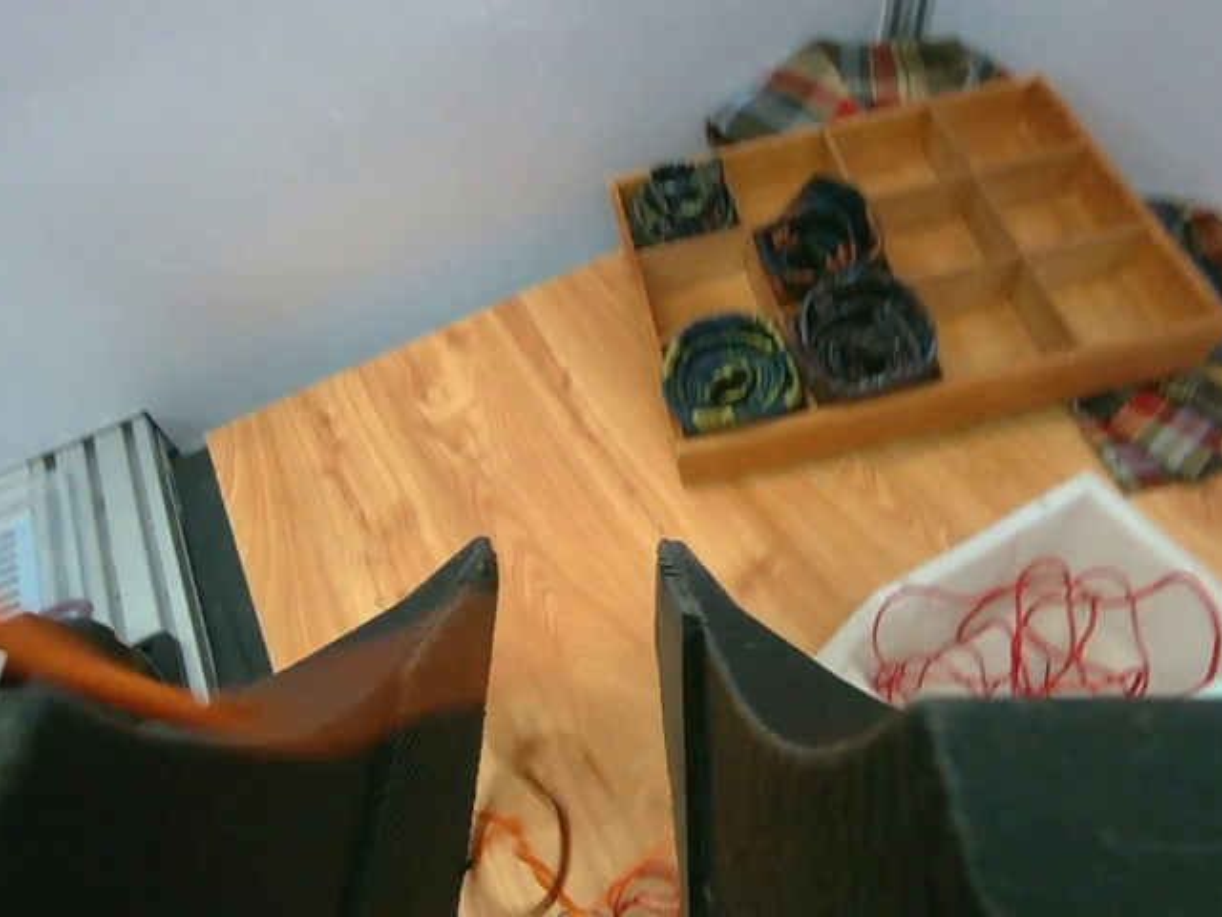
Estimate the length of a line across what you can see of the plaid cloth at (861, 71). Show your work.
Actual size: about 21.0 cm
Edge pixels: (722, 105), (964, 46)
Size in the image = sqrt((964 - 722)^2 + (105 - 46)^2) = 249 px
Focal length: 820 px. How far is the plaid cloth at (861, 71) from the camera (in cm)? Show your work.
Distance = focal length * actual size / size in the image = 820 * 21.0 / 249 = 69.2 cm
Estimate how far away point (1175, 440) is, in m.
0.51
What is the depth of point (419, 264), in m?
0.67
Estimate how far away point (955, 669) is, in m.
0.45
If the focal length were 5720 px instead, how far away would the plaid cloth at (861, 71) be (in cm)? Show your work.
Distance = focal length * actual size / size in the image = 5720 * 21.0 / 249 = 482.4 cm
